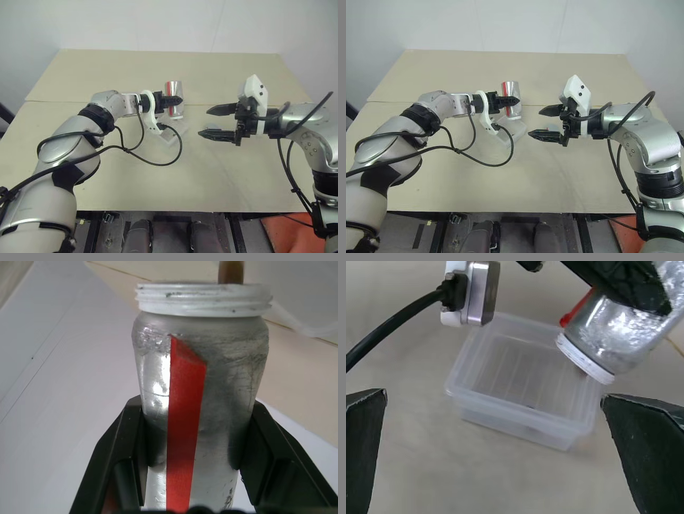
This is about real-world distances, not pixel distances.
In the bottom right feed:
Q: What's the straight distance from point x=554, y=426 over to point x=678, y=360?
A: About 14.8 centimetres.
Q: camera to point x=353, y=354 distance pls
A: About 18.0 centimetres.
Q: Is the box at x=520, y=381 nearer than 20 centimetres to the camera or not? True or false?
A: False.
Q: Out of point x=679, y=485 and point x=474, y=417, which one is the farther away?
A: Point x=474, y=417.
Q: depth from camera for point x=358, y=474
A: About 7.6 centimetres.
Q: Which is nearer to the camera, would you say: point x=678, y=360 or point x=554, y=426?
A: Point x=554, y=426.
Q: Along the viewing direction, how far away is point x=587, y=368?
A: About 22.0 centimetres.
